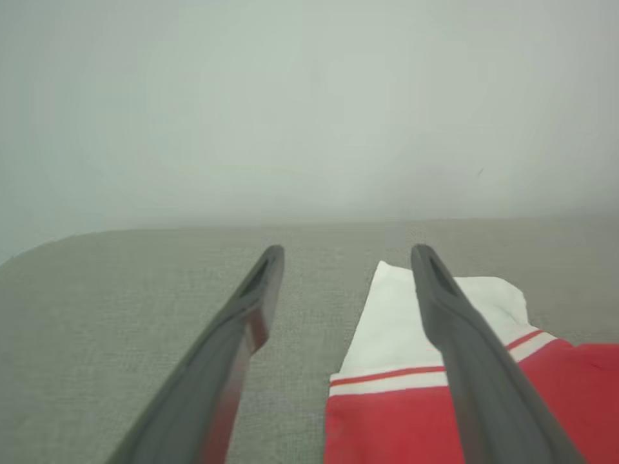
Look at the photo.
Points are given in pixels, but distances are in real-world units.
Calculate the distance from the spot at pixel x=2, y=94 to the spot at pixel x=587, y=97. -> 0.832 m
Depth of the spot at pixel x=146, y=86 from the viewer? -> 0.433 m
What's the range from the camera to the spot at pixel x=2, y=94? -> 0.432 m
At what distance from the camera does the spot at pixel x=368, y=41 appear? -> 0.406 m
Quick one: depth of the spot at pixel x=587, y=97? -> 0.434 m
